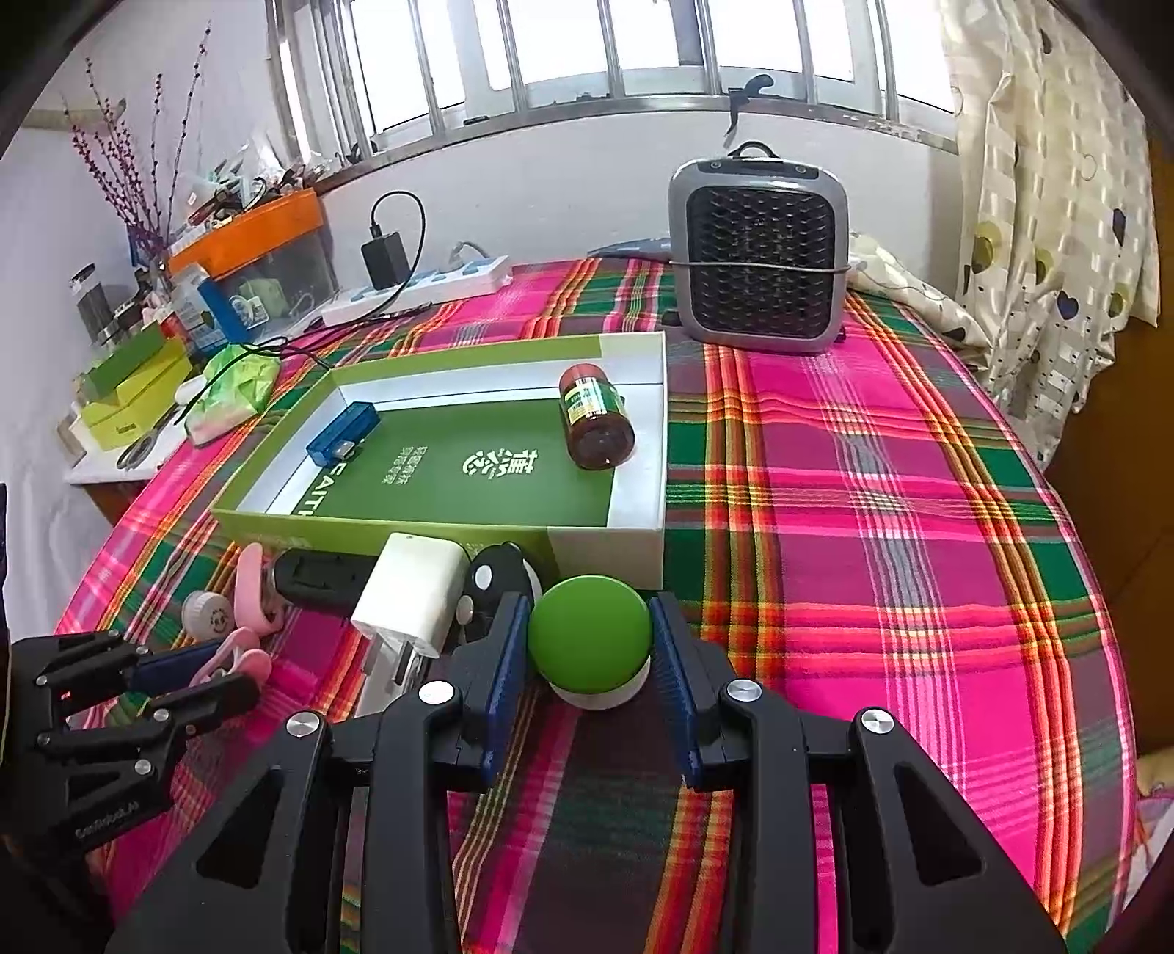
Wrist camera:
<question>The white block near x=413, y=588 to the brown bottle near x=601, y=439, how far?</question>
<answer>0.104 m</answer>
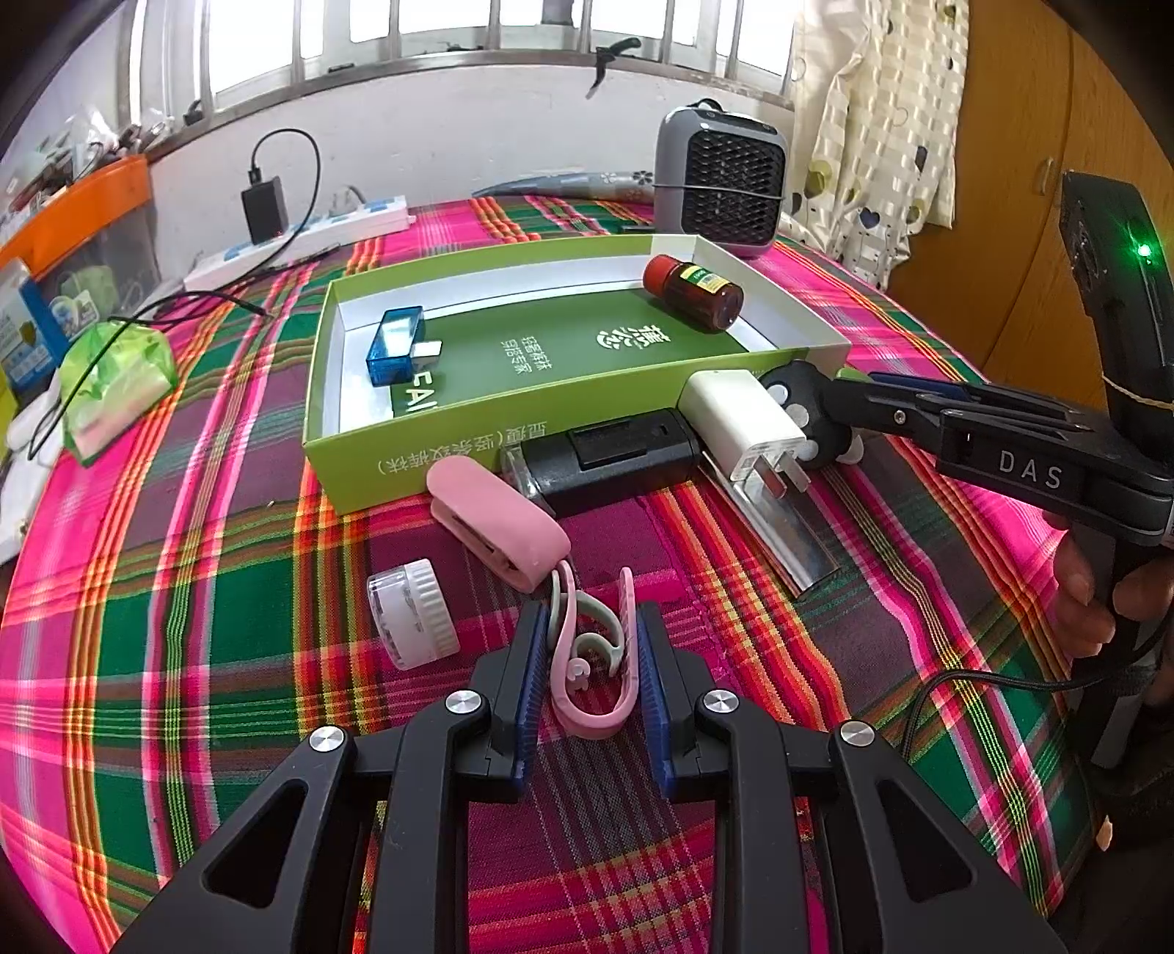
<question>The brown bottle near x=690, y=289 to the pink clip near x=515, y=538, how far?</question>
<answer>0.182 m</answer>
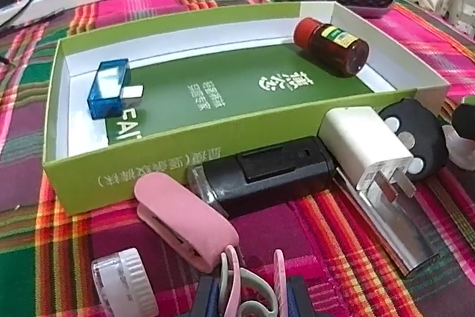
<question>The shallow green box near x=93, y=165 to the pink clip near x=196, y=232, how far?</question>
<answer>0.054 m</answer>
